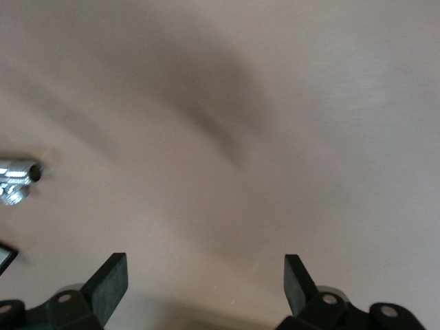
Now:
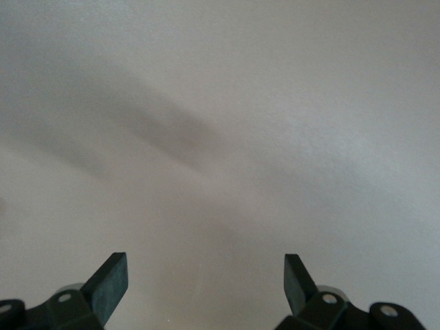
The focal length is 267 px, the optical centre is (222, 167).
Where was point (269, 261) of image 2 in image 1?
[337, 261]
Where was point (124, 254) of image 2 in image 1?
on the gripper
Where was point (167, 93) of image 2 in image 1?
[287, 58]
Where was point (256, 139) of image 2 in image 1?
[381, 137]
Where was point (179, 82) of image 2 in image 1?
[309, 45]
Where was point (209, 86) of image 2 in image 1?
[349, 58]
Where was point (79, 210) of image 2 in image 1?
[144, 178]
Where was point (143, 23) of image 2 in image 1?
out of view
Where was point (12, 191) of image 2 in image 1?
[71, 146]
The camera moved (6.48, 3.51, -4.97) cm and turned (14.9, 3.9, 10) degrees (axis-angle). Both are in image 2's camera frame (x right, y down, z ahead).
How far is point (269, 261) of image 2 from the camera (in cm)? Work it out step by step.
In image 1: (337, 261)
Lens distortion: small
Without the rotation = (337, 261) rotated by (-14.9, -3.9, -10) degrees = (351, 321)
Shift in x = 351 - 269 = 82 px
Pixels from centre = 351 - 222 = 129 px
Depth = (focal length × move right - pixels from centre × move ahead) / shift = (267 × 6.48 - 129 × (-4.97)) / 82 = (1730.16 - (-641.13)) / 82 = 2371.29 / 82 = 28.9 cm
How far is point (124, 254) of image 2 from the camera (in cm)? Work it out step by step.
In image 1: it moves with the camera, so can't triangulate
Depth by eye ≈ 15.2 cm
